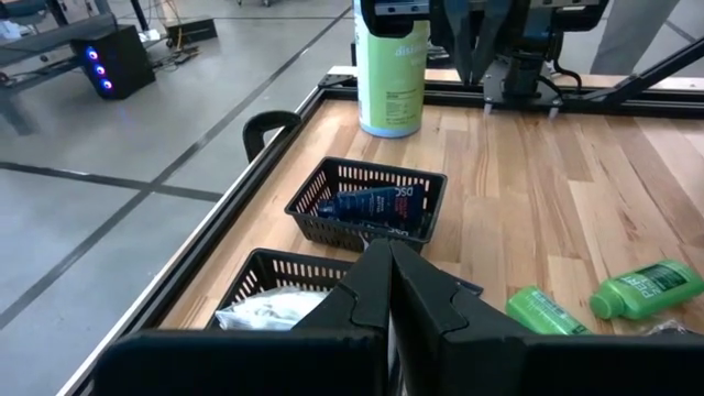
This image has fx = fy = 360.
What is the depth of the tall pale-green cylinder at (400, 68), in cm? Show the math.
Physical size ≈ 10.1 cm
Opposite edges: (358, 68), (425, 68)
Size in pixels = 425 − 358 = 67 px
Depth = focal length × physical size ÷ size in pixels = 360 × 10.1 ÷ 67 = 54.3 cm
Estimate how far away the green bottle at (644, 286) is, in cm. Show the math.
Physical size ≈ 3.7 cm
Opposite edges: (639, 271), (653, 313)
Size in pixels = √((653 − 639)² + (313 − 271)²) = 44 px
Depth = focal length × physical size ÷ size in pixels = 360 × 3.7 ÷ 44 = 30.3 cm
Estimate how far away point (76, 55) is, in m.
2.98
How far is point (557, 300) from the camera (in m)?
0.33
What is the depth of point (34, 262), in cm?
163.5
